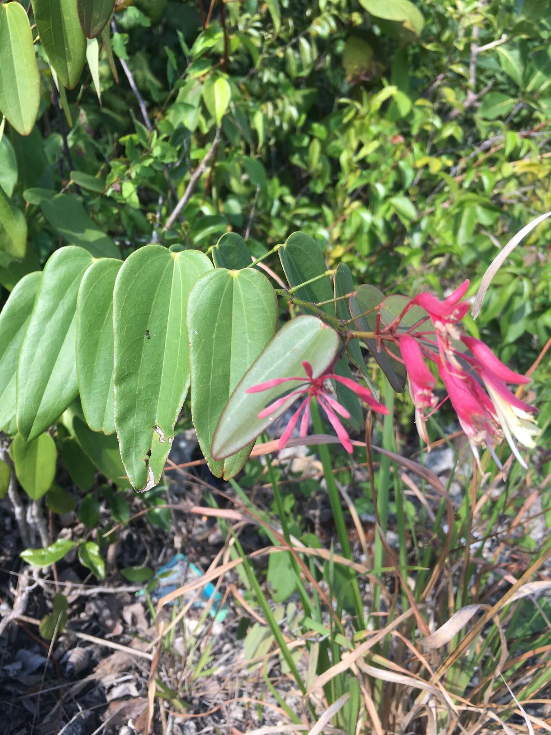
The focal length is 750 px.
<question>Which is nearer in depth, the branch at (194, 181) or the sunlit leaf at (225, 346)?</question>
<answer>sunlit leaf</answer>
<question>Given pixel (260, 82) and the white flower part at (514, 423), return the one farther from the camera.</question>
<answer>pixel (260, 82)</answer>
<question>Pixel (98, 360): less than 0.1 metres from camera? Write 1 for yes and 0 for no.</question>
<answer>0</answer>
